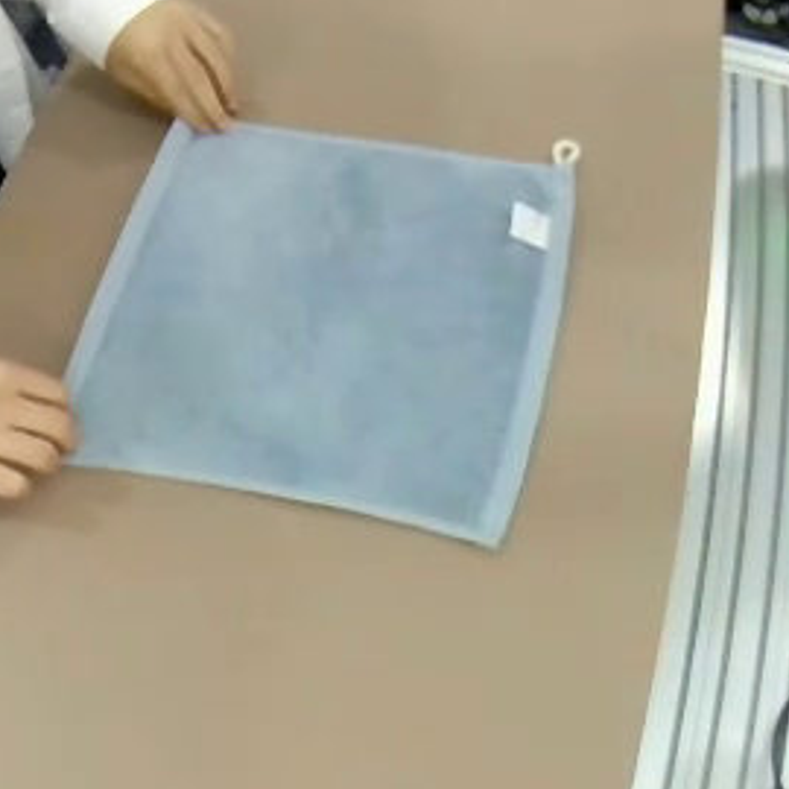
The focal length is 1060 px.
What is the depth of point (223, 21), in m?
0.922
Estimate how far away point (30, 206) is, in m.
0.867
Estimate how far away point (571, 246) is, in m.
0.782
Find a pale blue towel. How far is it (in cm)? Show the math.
Location: (322, 325)
Endpoints: (109, 272), (550, 361)
Size in pixels = √((550 − 109)² + (361 − 272)²) = 450 px
True size ≈ 35.2 cm
Depth = focal length × true size ÷ size in pixels = 1060 × 35.2 ÷ 450 = 82.9 cm
